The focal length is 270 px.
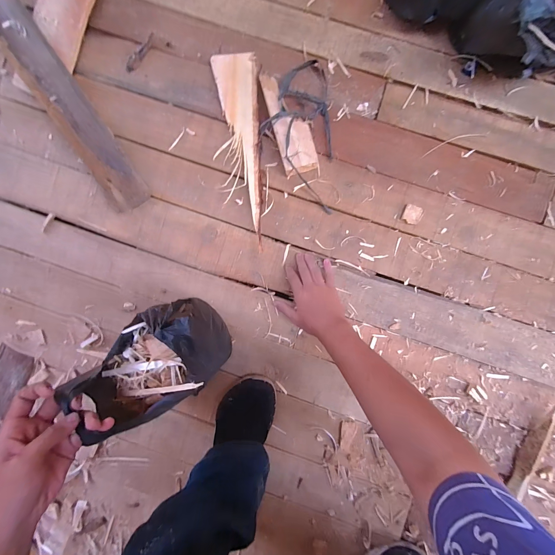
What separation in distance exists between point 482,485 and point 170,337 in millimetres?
329

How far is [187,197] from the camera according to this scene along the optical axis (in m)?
0.53

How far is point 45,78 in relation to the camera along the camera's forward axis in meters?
0.50

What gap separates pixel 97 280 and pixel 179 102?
381 millimetres

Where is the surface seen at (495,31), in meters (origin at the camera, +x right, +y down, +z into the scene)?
(0.328, -0.370, 0.408)

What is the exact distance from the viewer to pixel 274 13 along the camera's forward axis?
509mm

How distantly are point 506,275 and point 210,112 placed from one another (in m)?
0.63

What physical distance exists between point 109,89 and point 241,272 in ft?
1.41

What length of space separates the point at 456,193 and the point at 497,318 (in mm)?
238

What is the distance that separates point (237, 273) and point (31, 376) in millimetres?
459

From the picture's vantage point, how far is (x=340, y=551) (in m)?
0.53

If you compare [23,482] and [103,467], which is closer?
[23,482]

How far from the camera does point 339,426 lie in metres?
0.52

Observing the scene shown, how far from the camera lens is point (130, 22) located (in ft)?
1.71

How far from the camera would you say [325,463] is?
52.6 centimetres

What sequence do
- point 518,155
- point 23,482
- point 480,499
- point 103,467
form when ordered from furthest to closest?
point 103,467 > point 518,155 > point 23,482 > point 480,499

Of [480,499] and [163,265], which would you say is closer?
[480,499]

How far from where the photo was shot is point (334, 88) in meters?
0.51

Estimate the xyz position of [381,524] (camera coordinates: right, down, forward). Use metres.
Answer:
(0.200, 0.474, 0.522)

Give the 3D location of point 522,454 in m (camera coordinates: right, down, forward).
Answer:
(0.439, 0.318, 0.487)

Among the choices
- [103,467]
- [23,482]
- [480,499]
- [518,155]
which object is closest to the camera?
[480,499]

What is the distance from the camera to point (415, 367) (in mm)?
510
